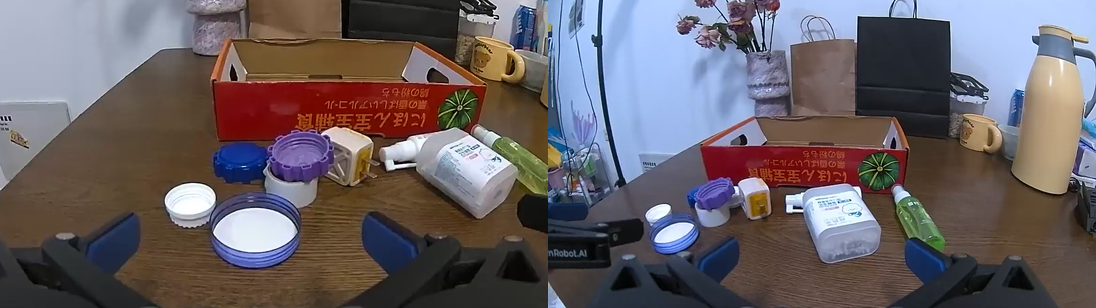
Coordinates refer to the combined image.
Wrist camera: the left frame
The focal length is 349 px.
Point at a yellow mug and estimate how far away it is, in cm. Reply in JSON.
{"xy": [493, 59], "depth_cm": 60.5}
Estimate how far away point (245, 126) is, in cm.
38.9
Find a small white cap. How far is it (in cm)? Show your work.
Position in the image: (190, 204)
Endpoints: (164, 205), (215, 205)
Apparent span = 215 - 164 = 51 px
Physical span ≈ 4.1 cm
Distance = focal length * physical span / apparent span = 349 * 4.1 / 51 = 28.1 cm
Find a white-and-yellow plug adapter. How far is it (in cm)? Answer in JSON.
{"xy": [350, 162], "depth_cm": 30.1}
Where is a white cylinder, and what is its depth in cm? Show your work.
Position in the image: (292, 189)
Endpoints: (264, 182), (316, 195)
Apparent span = sqrt((316 - 264)^2 + (195 - 182)^2) = 54 px
Physical span ≈ 4.6 cm
Distance = focal length * physical span / apparent span = 349 * 4.6 / 54 = 29.7 cm
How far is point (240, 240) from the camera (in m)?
0.25
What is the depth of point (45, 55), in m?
0.92
